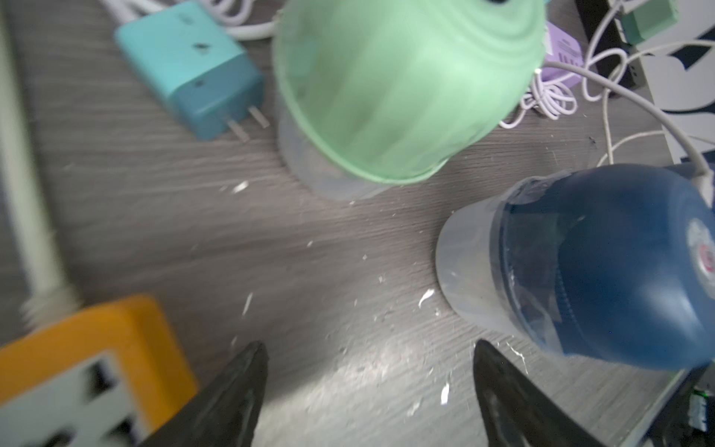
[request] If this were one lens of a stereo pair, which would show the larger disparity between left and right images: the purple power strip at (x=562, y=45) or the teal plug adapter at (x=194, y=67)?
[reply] The teal plug adapter
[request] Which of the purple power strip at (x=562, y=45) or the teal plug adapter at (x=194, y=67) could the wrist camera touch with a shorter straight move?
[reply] The teal plug adapter
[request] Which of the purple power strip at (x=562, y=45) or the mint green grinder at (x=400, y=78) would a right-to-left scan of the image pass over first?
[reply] The purple power strip
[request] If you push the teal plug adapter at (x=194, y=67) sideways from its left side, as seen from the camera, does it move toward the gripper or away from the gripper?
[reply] Toward the gripper
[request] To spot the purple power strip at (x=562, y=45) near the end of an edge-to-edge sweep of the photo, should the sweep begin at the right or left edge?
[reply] Left
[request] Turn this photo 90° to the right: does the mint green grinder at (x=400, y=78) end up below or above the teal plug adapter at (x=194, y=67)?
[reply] Below
